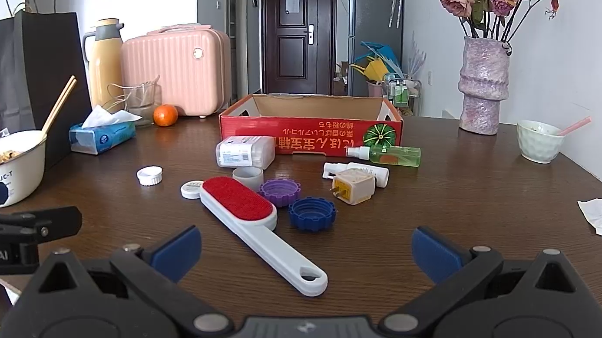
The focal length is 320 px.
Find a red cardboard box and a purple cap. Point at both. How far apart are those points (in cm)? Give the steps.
Red cardboard box: pixel (302, 123), depth ≈ 55.4 cm
Purple cap: pixel (281, 191), depth ≈ 41.6 cm
Gap across the image ≈ 10.4 cm
Depth gap = 55.4 - 41.6 = 13.8 cm
Total distance = √(gap across the image² + depth gap²) = √(10.4² + 13.8²) = 17.3 cm
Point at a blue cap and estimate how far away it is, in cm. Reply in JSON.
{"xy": [310, 213], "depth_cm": 36.5}
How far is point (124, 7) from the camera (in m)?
2.76
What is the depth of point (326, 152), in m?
0.57
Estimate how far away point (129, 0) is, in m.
2.73
